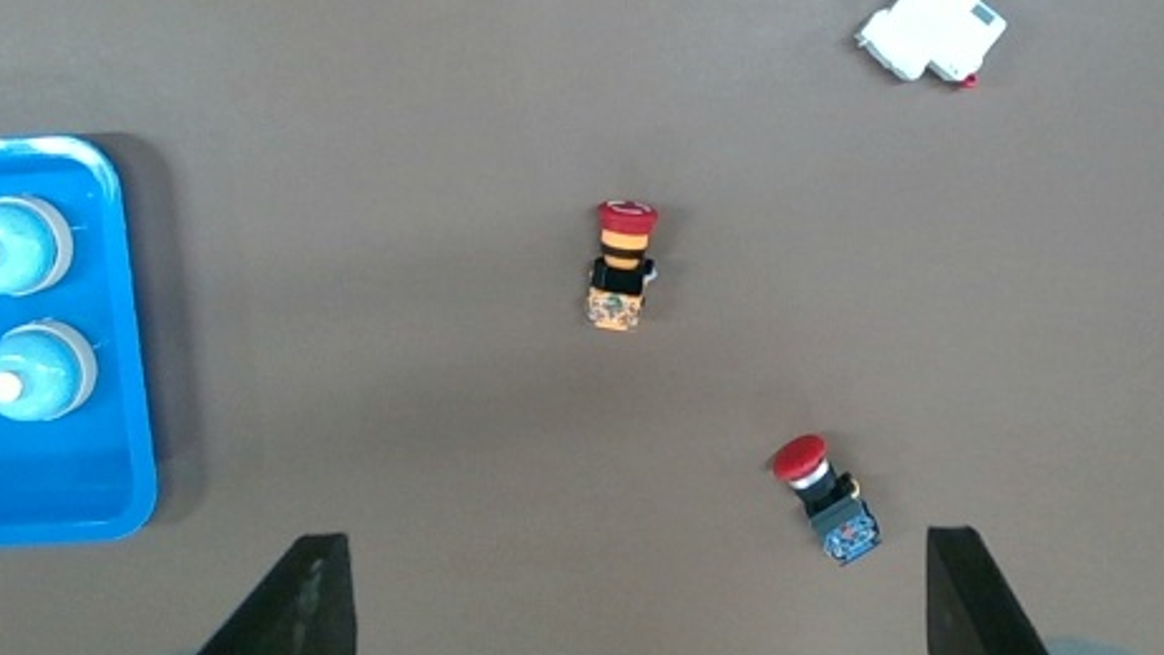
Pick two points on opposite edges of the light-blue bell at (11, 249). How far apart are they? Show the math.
Real size ≈ 6.0 cm
Opposite edges: (11, 197), (11, 293)
Size in pixels = 293 − 197 = 96 px
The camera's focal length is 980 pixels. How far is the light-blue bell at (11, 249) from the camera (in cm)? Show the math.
Distance = focal length × real size / size in pixels = 980 × 6.0 / 96 = 61.2 cm
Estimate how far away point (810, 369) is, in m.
0.637
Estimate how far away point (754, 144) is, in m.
0.622
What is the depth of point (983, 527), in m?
0.647
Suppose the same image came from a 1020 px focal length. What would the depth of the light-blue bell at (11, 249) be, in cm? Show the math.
Distance = focal length × real size / size in pixels = 1020 × 6.0 / 96 = 63.8 cm
